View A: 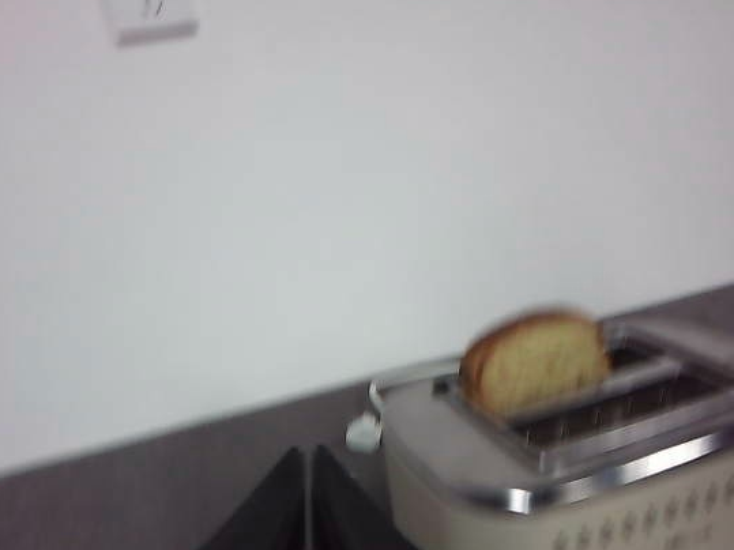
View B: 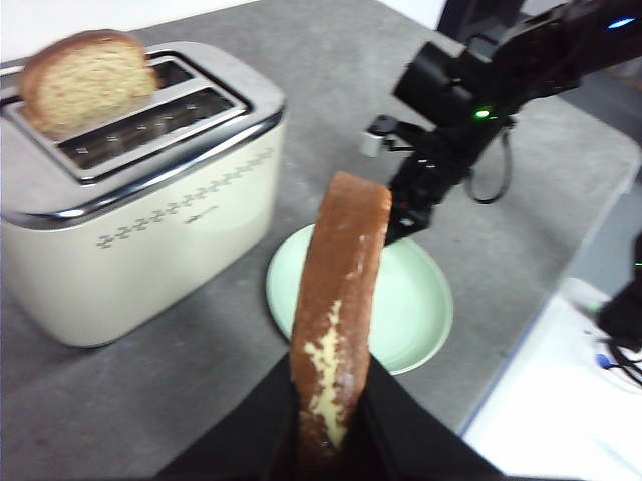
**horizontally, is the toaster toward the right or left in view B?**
Left

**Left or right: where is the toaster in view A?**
Right

